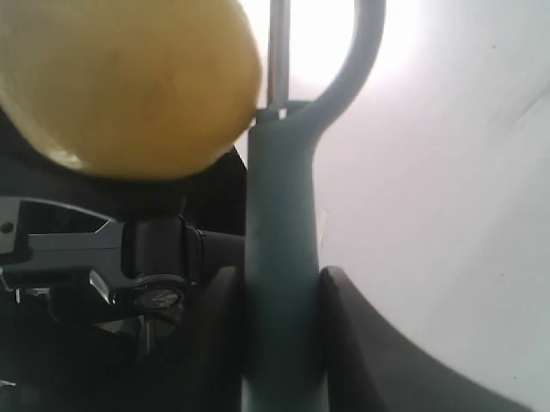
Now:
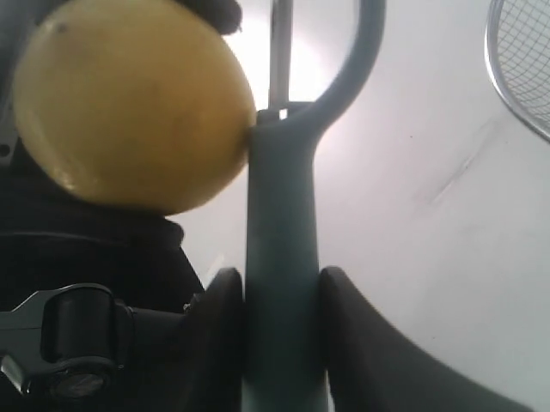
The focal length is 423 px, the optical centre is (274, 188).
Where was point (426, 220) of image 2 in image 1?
[503, 146]
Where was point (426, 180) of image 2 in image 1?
[507, 100]
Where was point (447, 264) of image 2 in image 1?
[523, 197]
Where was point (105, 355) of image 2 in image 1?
[178, 273]
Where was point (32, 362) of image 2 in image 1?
[115, 278]
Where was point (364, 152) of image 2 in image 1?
[437, 69]
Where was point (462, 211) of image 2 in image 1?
[547, 136]
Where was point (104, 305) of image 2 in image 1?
[175, 228]
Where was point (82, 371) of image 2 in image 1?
[159, 286]
